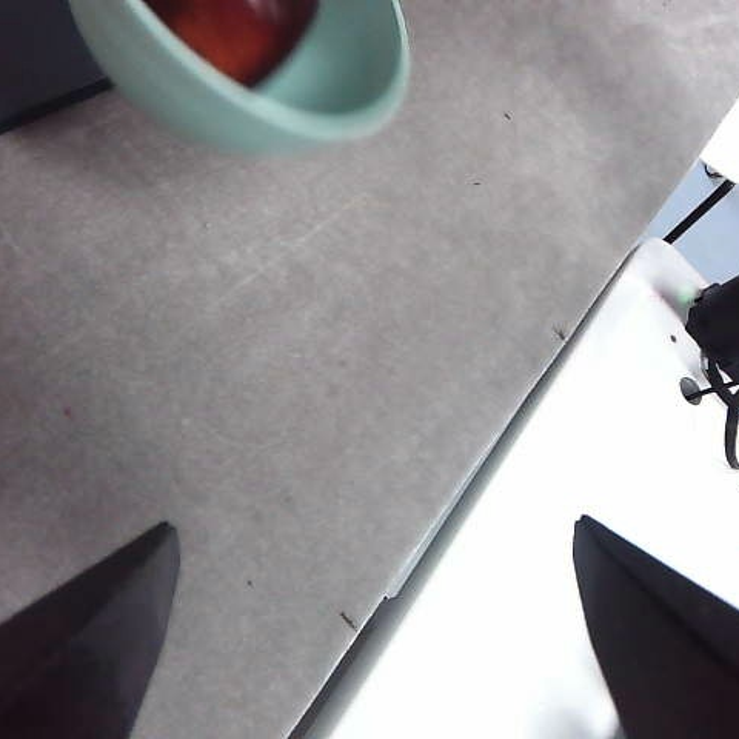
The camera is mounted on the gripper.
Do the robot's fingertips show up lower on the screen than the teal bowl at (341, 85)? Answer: Yep
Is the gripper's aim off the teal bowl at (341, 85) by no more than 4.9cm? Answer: Nope
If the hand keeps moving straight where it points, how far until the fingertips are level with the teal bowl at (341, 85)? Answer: 8.8in
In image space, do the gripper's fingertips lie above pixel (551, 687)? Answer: Yep
